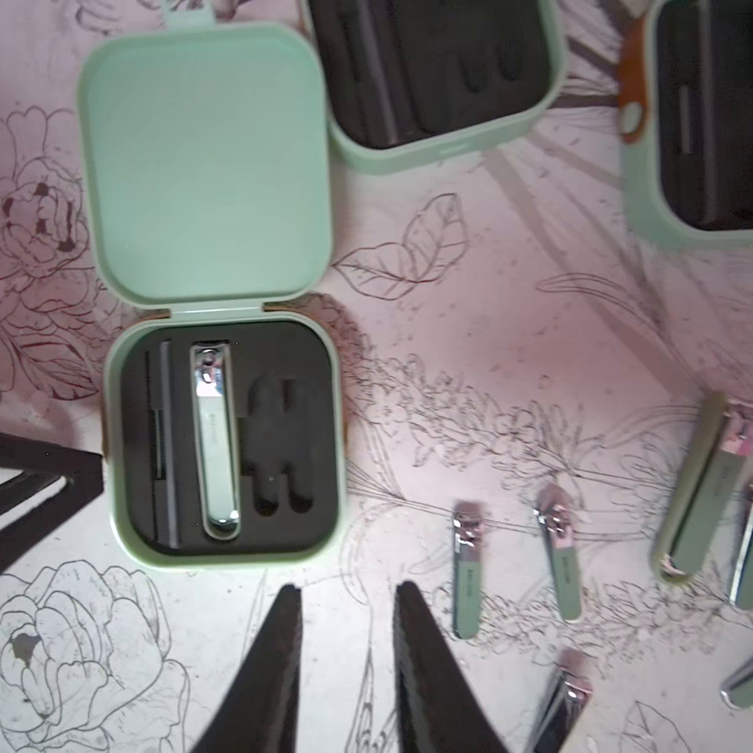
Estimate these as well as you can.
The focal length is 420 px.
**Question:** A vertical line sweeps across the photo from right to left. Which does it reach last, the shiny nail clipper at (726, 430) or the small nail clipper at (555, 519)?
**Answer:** The small nail clipper.

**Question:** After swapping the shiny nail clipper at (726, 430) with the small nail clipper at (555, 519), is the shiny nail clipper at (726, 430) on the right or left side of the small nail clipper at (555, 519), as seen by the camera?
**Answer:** Left.

